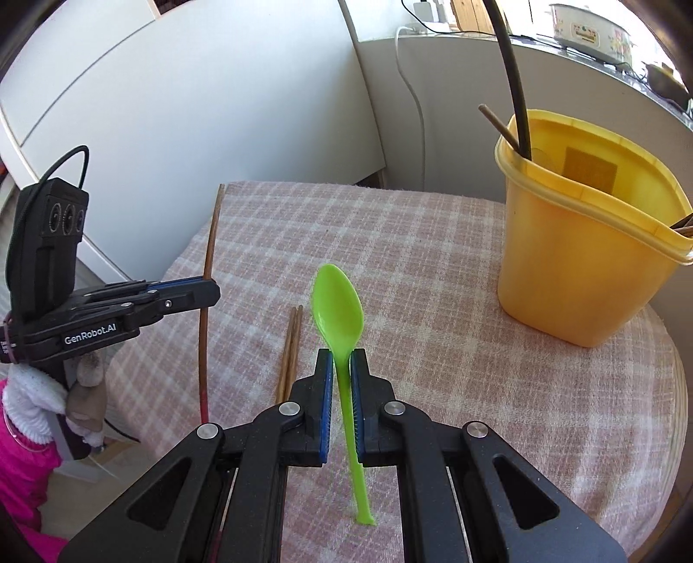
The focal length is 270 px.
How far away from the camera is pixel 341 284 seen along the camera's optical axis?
5.41 inches

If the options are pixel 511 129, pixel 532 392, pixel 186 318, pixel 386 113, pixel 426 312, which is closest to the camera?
pixel 511 129

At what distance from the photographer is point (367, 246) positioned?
0.274 m

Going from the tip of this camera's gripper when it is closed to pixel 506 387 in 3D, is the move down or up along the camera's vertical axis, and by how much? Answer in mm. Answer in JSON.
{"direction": "down", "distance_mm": 36}

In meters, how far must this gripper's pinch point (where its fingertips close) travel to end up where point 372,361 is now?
0.080

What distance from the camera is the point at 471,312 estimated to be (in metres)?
0.202

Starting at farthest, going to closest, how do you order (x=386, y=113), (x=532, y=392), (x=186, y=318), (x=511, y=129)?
(x=386, y=113) > (x=186, y=318) > (x=532, y=392) > (x=511, y=129)

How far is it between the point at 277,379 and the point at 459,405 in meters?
0.149

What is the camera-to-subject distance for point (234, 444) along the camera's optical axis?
0.062 meters

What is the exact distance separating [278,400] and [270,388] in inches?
0.70

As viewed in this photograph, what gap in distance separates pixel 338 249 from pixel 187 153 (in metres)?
0.319

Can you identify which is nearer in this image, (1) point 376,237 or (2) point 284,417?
(2) point 284,417

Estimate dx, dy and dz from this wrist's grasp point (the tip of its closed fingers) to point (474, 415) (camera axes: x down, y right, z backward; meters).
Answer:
(0.053, 0.092, -0.028)

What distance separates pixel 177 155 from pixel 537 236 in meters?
0.479

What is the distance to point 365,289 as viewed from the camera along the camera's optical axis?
0.245m

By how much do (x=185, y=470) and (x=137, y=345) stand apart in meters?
0.344

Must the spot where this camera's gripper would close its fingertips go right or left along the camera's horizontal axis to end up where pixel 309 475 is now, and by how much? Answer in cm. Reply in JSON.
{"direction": "left", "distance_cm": 2.5}

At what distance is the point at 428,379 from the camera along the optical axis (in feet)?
0.603

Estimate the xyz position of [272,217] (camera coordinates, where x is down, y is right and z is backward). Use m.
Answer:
(-0.097, -0.096, -0.352)

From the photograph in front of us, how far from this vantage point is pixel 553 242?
0.104 metres

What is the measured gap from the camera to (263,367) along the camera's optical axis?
226 millimetres

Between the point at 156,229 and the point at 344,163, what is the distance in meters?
0.404

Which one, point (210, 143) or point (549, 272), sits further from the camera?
point (210, 143)

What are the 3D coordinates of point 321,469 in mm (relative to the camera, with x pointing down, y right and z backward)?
(133, -15, -163)

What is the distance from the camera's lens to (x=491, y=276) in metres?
0.215

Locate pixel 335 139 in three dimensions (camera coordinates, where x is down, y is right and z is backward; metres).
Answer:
(-0.303, -0.012, -0.485)

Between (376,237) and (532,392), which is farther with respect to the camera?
(376,237)
